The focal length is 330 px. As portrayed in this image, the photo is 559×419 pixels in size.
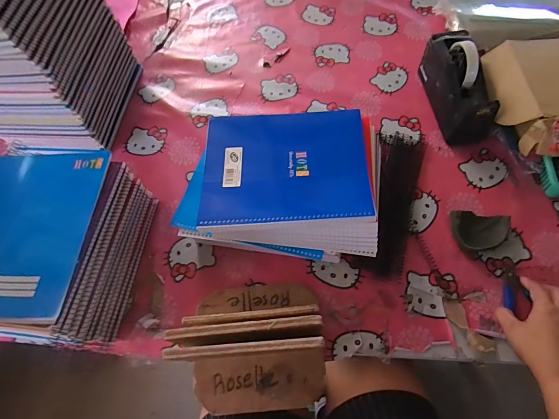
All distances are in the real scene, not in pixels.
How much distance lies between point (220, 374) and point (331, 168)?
1.123 ft

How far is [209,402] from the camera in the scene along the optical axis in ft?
1.54

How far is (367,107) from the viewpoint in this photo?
68.6 centimetres

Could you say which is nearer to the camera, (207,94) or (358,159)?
(358,159)

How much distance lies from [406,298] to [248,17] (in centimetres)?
76.0

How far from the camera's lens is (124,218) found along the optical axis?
1.769ft

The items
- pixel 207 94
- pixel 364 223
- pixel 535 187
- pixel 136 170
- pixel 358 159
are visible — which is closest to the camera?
pixel 364 223

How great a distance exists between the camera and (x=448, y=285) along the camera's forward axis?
0.51 meters

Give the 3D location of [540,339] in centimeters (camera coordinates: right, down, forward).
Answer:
(32.8, 16.4, 40.0)

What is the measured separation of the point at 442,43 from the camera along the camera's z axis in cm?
61.1

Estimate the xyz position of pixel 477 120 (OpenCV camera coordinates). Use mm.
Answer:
(352, -158, 571)

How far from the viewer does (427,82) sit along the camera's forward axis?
657 millimetres

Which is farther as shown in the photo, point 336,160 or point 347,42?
point 347,42

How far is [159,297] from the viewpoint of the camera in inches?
21.72

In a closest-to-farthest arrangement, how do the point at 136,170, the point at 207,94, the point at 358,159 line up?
the point at 358,159 < the point at 136,170 < the point at 207,94

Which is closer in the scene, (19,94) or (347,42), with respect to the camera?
(19,94)

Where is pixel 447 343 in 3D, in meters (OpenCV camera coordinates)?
(0.247, 0.196, 0.474)

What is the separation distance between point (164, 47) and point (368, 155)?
1.982 feet

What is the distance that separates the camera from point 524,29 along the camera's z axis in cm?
62.2

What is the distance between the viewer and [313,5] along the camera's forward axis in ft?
2.73

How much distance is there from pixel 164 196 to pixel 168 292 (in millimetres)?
184

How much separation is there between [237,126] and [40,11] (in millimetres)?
338

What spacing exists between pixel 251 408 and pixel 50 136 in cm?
61.5
